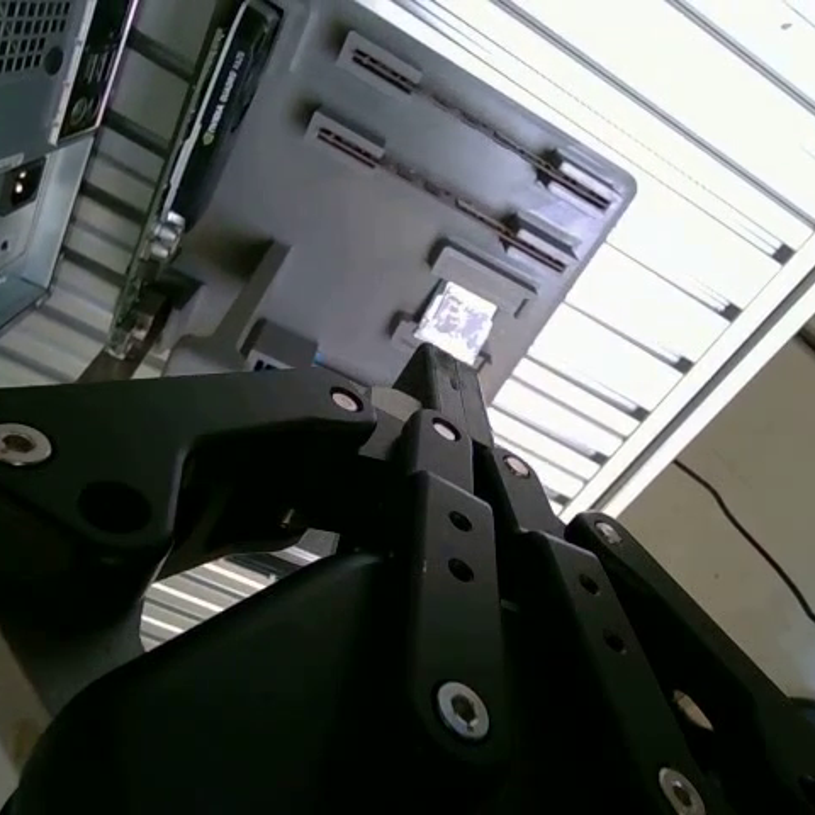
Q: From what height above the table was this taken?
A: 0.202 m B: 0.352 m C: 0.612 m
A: B: 0.352 m
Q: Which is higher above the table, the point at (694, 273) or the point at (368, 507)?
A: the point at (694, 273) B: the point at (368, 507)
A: B: the point at (368, 507)
